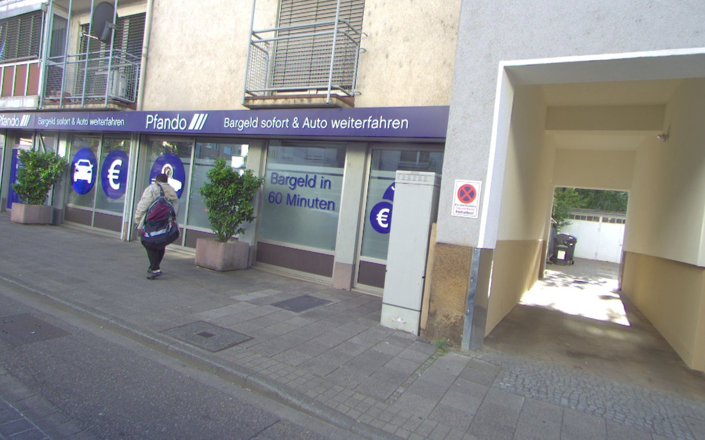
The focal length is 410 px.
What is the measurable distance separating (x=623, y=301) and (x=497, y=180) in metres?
8.02

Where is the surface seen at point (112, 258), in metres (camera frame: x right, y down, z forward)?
(-4.44, 0.69, 7.65)

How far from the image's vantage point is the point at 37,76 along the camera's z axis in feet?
36.1

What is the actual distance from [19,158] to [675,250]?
47.0 ft

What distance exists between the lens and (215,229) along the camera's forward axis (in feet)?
24.1

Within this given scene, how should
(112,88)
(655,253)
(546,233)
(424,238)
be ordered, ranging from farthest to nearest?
(546,233)
(112,88)
(655,253)
(424,238)

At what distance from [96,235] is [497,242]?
9950 millimetres

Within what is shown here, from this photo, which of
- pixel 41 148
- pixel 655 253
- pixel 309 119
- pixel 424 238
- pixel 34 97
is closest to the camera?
pixel 424 238

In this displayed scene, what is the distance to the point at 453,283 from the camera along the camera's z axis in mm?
4594

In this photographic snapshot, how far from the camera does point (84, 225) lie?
35.5 ft

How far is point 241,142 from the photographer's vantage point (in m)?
9.25

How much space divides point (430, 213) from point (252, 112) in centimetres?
417

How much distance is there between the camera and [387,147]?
22.0 feet

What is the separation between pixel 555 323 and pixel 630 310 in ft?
11.3

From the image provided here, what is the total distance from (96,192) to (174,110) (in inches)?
182

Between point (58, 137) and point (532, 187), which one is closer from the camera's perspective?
point (532, 187)

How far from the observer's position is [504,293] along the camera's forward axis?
244 inches

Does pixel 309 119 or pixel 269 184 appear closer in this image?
pixel 309 119

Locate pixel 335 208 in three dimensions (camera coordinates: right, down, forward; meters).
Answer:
(-0.30, -0.19, 7.21)

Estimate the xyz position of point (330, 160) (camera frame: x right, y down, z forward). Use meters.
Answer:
(-0.57, -1.46, 10.46)

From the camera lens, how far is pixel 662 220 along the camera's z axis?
7.36m

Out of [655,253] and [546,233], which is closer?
[655,253]

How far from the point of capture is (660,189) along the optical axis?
7920 mm
